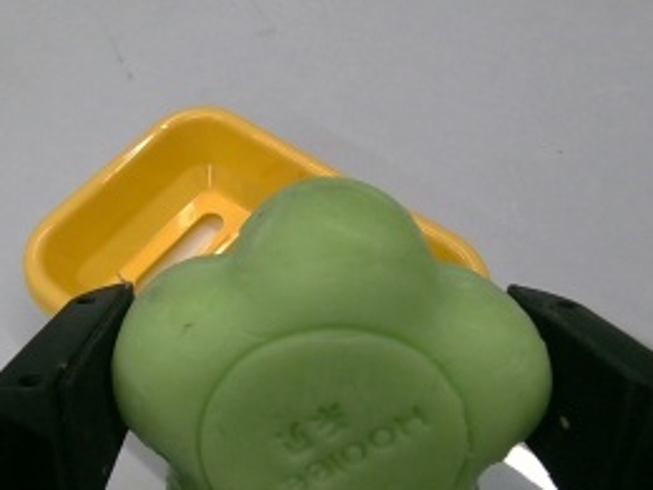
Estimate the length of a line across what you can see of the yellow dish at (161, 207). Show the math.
Actual size ~ 9.4 cm
Opposite edges: (31, 292), (270, 134)
Size in the image = sqrt((270 - 31)**2 + (292 - 134)**2) = 287 px
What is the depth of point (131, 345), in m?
0.07
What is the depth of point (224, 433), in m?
0.07
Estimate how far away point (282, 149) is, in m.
0.19
